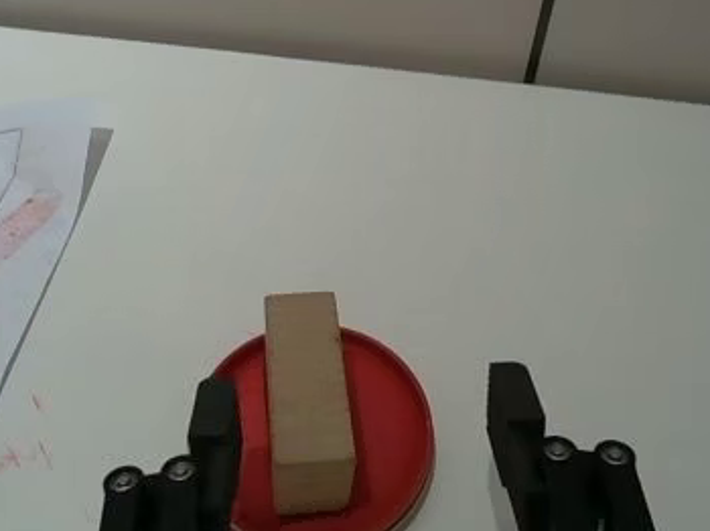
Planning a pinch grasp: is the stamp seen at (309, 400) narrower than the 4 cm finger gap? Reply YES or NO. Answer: YES
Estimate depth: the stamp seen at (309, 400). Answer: 0.199 m
